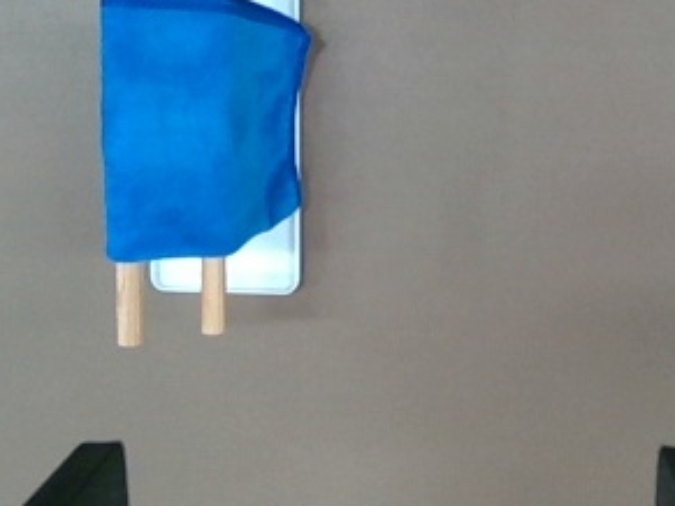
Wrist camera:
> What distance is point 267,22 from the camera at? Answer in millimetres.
About 557mm.
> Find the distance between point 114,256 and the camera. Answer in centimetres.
About 52.4cm.
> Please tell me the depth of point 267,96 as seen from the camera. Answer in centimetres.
About 57.4cm.
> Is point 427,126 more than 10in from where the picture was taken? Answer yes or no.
Yes.
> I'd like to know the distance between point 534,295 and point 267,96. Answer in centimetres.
About 22.8cm.
